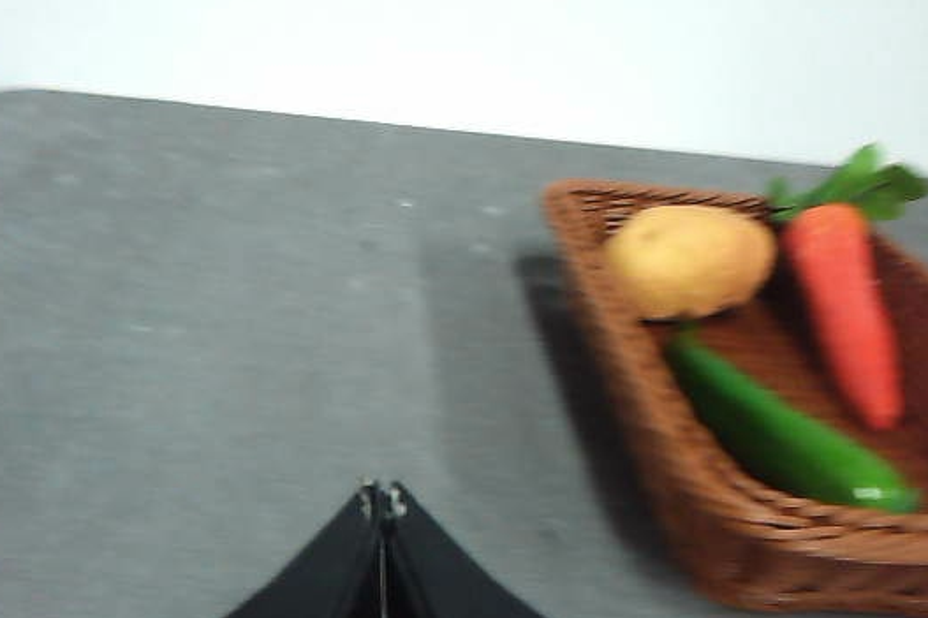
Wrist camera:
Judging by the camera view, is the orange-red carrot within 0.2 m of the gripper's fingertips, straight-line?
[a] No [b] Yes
[a]
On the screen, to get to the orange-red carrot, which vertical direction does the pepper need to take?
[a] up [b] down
[a]
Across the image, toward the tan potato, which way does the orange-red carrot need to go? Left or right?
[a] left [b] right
[a]
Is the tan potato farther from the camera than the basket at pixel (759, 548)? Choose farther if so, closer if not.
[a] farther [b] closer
[a]
